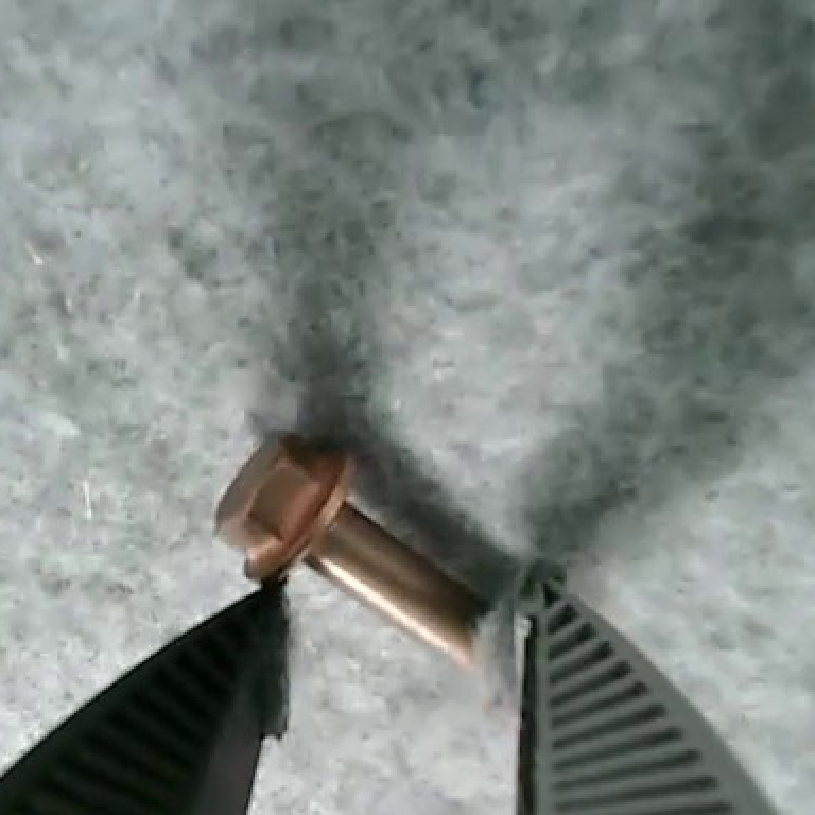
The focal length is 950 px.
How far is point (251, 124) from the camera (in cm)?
10.0
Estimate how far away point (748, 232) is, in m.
0.09
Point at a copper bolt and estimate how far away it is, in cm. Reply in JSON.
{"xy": [344, 550], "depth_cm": 11.9}
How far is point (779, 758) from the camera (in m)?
0.13
